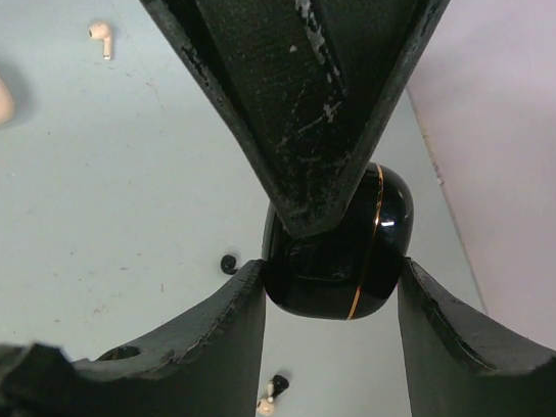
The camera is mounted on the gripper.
Verify: the spot at pixel (38,91) has smaller depth from the camera than the spot at pixel (443,378).
A. Yes
B. No
B.

how far is the spot at pixel (96,167) from the spot at pixel (38,91) in real life
A. 1.7 inches
B. 2.9 inches
B.

depth from camera for the spot at pixel (93,259)
A. 8.1 inches
B. 28.4 inches
C. 4.3 inches
D. 15.2 inches
D.

